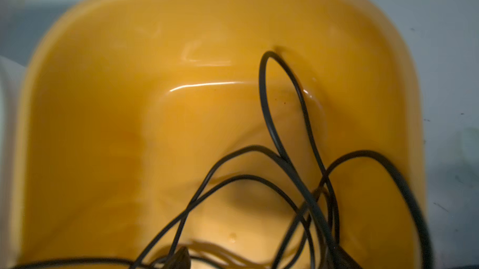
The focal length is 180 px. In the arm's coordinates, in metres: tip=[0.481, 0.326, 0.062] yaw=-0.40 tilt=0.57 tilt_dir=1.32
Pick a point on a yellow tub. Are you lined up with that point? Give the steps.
Yellow tub: pixel (140, 100)
Where the gripper would land: (259, 231)
Error right in the image ~ -0.080 m
Error up in the image ~ 0.088 m
Image right, in the arm's axes = (cos(yaw), sin(yaw)) = (cos(-0.40), sin(-0.40)) = (0.921, -0.389)
Image up, in the arm's axes = (-sin(yaw), cos(yaw)) = (0.389, 0.921)
Move = error right * image right + error up * image up = -0.080 * (0.921, -0.389) + 0.088 * (0.389, 0.921) = (-0.039, 0.112) m
Target = tip + move = (0.481, 0.326) + (-0.039, 0.112) = (0.442, 0.438) m
Length of the move = sqrt((-0.039)**2 + 0.112**2) = 0.119 m
Lined up (within 0.02 m)? 0.119 >= 0.02, so no
